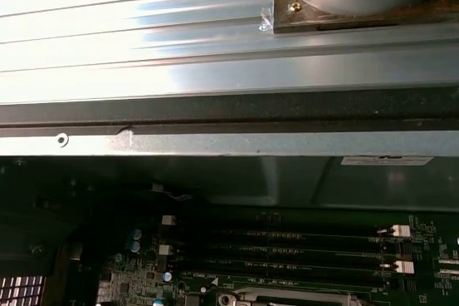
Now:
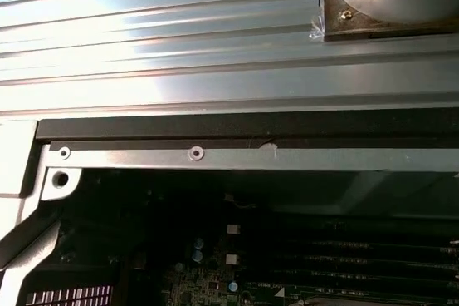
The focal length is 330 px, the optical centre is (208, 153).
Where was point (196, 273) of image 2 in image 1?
[135, 264]
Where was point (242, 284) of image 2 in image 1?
[178, 275]
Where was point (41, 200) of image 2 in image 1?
out of view
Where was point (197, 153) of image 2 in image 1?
[62, 140]
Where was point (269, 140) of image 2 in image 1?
[126, 127]
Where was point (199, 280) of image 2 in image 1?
[137, 271]
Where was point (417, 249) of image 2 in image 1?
[348, 239]
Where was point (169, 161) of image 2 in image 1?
[35, 149]
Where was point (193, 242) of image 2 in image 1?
[132, 233]
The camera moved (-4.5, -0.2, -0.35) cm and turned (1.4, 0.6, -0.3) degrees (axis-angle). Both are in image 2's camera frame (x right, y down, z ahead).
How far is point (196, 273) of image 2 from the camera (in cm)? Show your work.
Match in image 1: (135, 264)
Lens distortion: small
Corrected for the turn = (135, 264) rotated by (-1.4, -0.6, 0.3) degrees = (130, 273)
Shift in x = 130 - 196 = -66 px
Pixels from centre = 130 - 208 = -78 px
Depth = (focal length · move right - pixels from centre · move ahead) / shift = (330 · (-4.5) - (-78) · (-0.35)) / (-66) = (-1485 - 27.3) / (-66) = -1512.3 / (-66) = 22.9 cm
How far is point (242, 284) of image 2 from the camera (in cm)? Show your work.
Match in image 1: (178, 275)
Lens distortion: small
Corrected for the turn = (178, 275) rotated by (-1.4, -0.6, 0.3) degrees = (174, 284)
Shift in x = 174 - 242 = -68 px
Pixels from centre = 174 - 208 = -34 px
Depth = (focal length · move right - pixels from centre · move ahead) / shift = (330 · (-4.5) - (-34) · (-0.35)) / (-68) = (-1485 - 11.9) / (-68) = -1496.9 / (-68) = 22.0 cm
